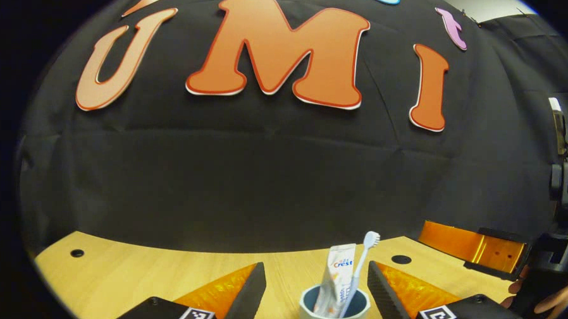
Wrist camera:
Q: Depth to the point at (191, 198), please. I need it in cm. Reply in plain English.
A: The estimated depth of the point at (191, 198) from the camera is 39.2 centimeters.
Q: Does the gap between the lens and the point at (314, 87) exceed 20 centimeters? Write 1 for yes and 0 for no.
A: 1
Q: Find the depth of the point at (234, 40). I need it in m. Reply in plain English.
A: The estimated depth of the point at (234, 40) from the camera is 0.335 meters.
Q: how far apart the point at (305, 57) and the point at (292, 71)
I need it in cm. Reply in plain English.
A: A straight line from the point at (305, 57) to the point at (292, 71) would be 4.7 centimeters long.
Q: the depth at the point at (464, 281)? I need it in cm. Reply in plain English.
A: The point at (464, 281) has a depth from the camera of 27.0 centimeters.
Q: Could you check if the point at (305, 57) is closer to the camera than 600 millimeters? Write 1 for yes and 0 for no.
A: 1
